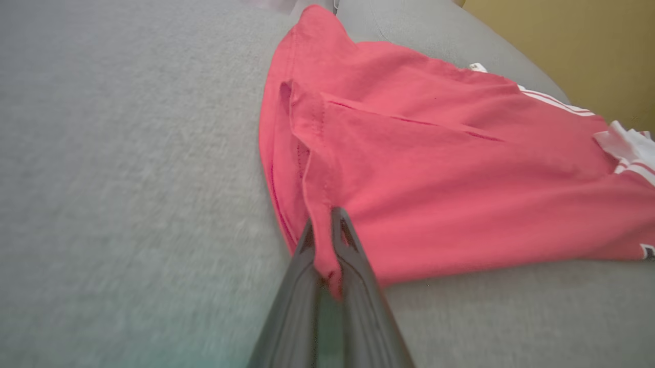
Q: Between point (193,168) and point (94,270), which is at greater depth?
A: Looks like point (193,168).
Q: Between point (231,24) and point (112,19), which is at greater depth?
A: Looks like point (231,24).
Q: Between point (377,151) and point (237,156), which is at greater depth?
A: Looks like point (377,151).
Q: How far off is point (231,24) from point (55,165)? Answer in metres.
A: Close to 0.182m.
Q: What's the as-the-crow-flies distance from point (193,168) to point (94,270)? Answer in metres.
A: Close to 0.049m.
